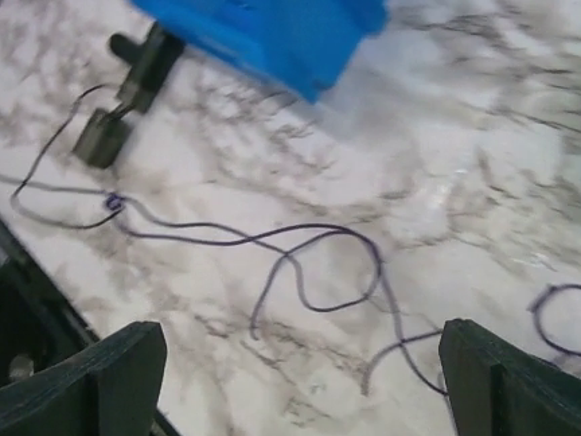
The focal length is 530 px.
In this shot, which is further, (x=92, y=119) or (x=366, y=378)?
(x=92, y=119)

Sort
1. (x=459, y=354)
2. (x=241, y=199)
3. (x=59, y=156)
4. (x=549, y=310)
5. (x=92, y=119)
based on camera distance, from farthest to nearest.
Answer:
(x=59, y=156), (x=92, y=119), (x=241, y=199), (x=549, y=310), (x=459, y=354)

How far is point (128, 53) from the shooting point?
42.1 centimetres

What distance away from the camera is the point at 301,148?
340mm

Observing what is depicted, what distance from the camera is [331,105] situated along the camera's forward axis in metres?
0.34

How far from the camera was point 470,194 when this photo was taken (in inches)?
10.92

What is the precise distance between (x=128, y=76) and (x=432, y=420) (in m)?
0.32

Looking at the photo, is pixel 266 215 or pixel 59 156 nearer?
pixel 266 215

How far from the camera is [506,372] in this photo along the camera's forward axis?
0.10 metres

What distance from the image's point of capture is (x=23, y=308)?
1.449 feet

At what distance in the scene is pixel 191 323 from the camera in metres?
0.35

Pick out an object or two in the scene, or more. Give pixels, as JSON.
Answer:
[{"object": "cable strands", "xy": [254, 320]}]

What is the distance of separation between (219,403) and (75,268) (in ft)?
0.58

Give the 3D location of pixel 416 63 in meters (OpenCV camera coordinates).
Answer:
(0.074, -0.090, 0.312)

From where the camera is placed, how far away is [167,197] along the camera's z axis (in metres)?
0.39

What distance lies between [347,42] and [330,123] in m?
0.05

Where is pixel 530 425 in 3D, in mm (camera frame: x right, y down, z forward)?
(39, 34, 81)

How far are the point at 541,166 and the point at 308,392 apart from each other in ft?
0.58
